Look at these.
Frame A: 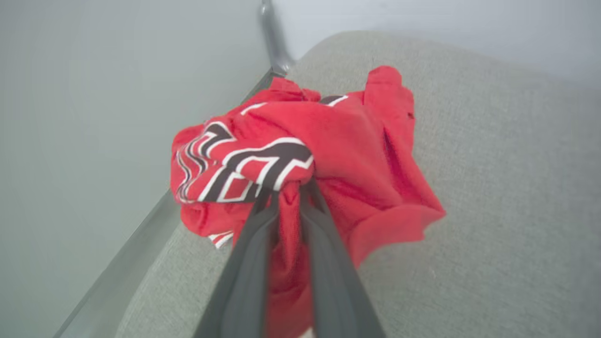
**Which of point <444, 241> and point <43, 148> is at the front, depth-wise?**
Point <444, 241>

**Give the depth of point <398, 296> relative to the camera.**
17.7 centimetres

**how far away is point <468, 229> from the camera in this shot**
19.2 centimetres

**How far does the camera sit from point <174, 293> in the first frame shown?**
21.9 centimetres

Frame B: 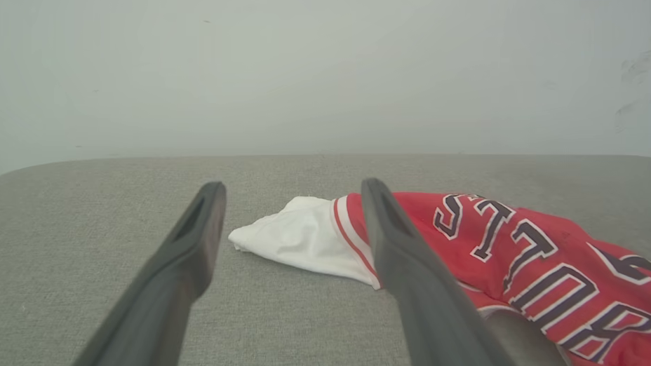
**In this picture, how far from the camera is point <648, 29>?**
63.9 centimetres

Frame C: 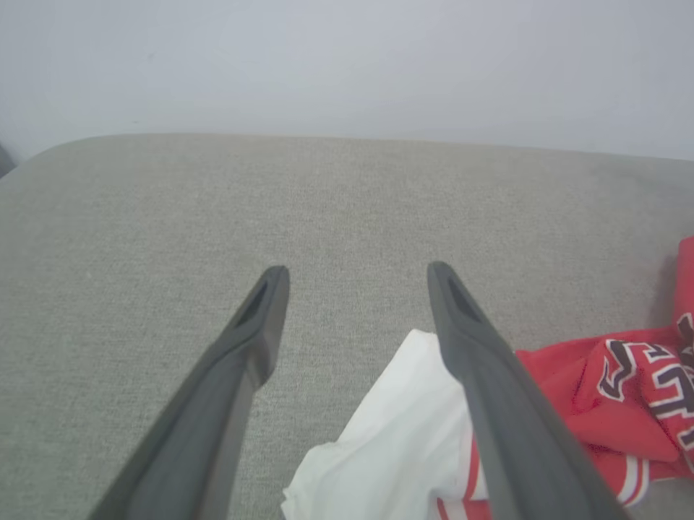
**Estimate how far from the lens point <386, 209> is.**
33.4 centimetres

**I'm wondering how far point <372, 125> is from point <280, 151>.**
26.4 centimetres

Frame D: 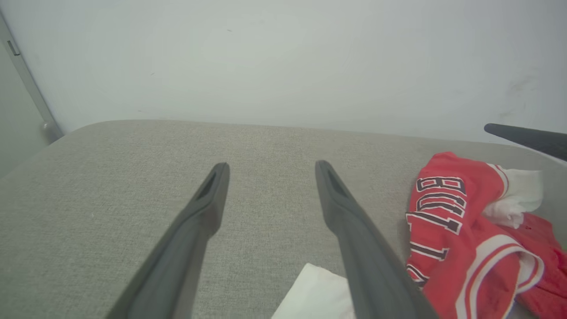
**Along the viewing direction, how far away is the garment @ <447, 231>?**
19.6 centimetres

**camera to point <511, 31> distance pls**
51.8 centimetres

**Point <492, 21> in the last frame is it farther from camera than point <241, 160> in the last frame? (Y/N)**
Y

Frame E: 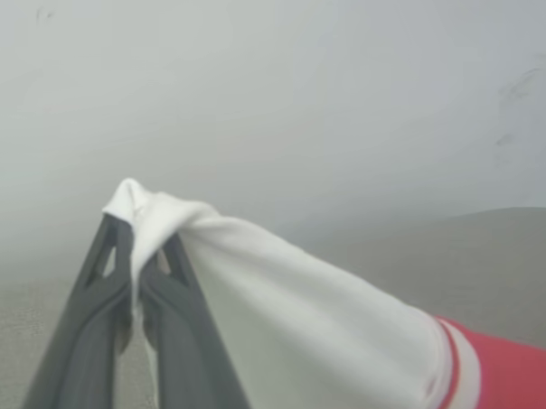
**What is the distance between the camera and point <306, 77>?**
62.1 centimetres

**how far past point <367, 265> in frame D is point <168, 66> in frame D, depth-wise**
50.2 centimetres

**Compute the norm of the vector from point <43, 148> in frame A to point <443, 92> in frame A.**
54.8 centimetres

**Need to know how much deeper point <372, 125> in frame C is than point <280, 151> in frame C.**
20.3 centimetres

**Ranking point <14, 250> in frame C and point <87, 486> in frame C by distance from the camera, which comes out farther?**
Point <14, 250> in frame C

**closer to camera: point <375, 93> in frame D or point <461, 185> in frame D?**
Point <461, 185> in frame D

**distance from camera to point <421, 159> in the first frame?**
22.8 centimetres

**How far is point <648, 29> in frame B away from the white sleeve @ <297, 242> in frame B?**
80.5 centimetres

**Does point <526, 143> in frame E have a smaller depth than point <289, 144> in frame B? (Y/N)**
N

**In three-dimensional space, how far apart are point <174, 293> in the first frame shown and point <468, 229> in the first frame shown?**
27.6 centimetres

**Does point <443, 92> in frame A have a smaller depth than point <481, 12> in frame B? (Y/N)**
Y

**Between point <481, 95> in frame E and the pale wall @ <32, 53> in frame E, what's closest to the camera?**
The pale wall @ <32, 53> in frame E

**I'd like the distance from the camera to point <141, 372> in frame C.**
22.7 centimetres

